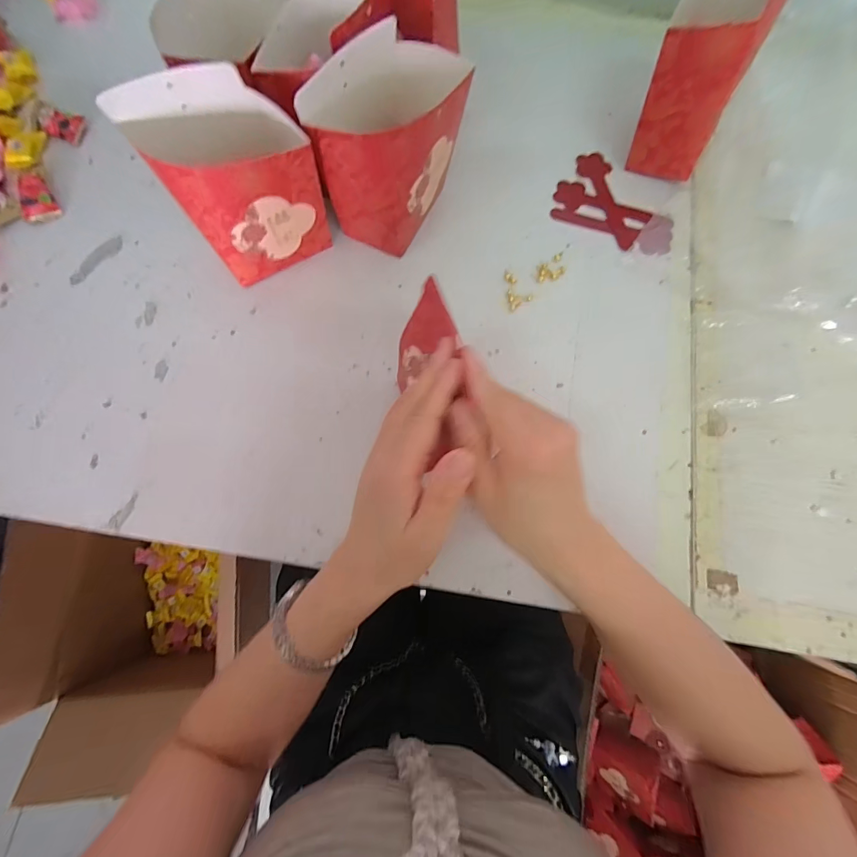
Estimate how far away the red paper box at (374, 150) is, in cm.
36.0
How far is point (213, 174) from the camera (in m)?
0.311
